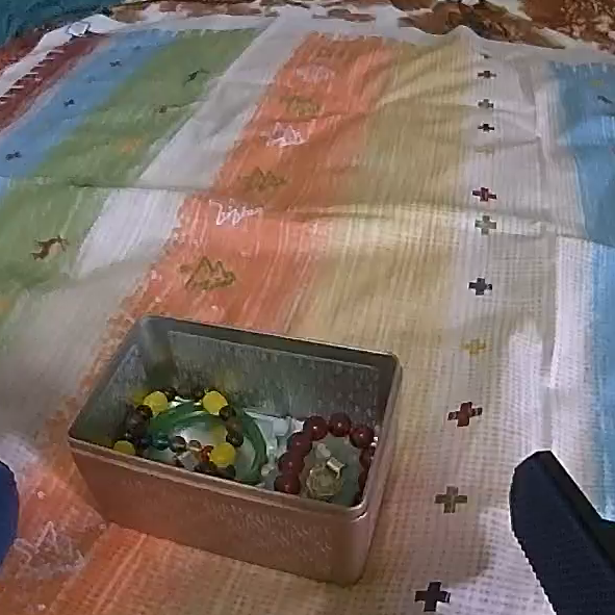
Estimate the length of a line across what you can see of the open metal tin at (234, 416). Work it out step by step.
Actual size ≈ 11.3 cm
Edges: (212, 552), (249, 331)
Size in pixels = √((249 − 212)² + (552 − 331)²) = 224 px
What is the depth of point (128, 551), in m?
0.30
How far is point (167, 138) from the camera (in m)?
0.60
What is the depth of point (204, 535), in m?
0.29
